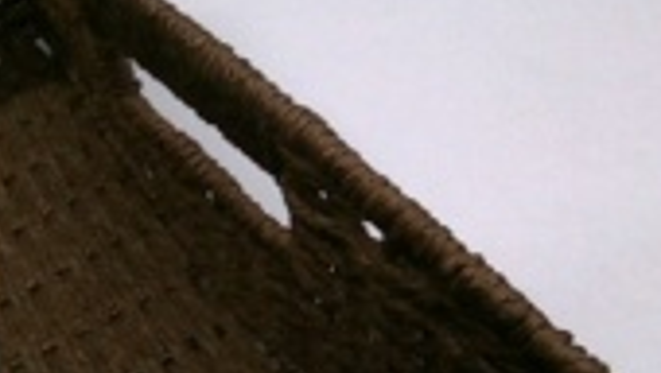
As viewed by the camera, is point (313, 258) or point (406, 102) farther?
point (406, 102)

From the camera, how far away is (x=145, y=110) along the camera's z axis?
24.6 centimetres

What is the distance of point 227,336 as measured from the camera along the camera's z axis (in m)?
0.270

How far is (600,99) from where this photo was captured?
343 millimetres

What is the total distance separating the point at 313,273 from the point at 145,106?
0.084 m

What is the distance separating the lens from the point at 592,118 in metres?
0.336

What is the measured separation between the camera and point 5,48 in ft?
1.218

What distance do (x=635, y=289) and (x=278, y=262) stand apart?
13.3 centimetres

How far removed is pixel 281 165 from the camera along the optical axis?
0.593 feet

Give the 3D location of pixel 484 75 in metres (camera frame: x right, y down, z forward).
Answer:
(0.064, -0.046, 0.355)

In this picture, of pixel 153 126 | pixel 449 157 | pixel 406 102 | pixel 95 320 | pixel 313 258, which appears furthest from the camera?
pixel 406 102

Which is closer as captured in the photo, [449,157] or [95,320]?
[95,320]

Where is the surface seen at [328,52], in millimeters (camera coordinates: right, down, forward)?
(-1, -57, 369)

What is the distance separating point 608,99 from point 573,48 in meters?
0.034

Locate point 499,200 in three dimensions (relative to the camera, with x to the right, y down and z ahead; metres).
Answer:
(0.062, 0.005, 0.309)

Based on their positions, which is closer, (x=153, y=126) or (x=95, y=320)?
(x=153, y=126)

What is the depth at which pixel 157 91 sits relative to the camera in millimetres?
355

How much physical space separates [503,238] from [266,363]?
9.5 centimetres

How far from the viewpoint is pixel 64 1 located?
270mm

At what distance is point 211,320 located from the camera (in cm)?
27.4

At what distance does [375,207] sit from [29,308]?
167 millimetres

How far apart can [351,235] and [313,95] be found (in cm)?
18.8

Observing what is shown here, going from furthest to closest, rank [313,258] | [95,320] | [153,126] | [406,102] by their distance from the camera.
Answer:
[406,102] > [95,320] > [153,126] > [313,258]
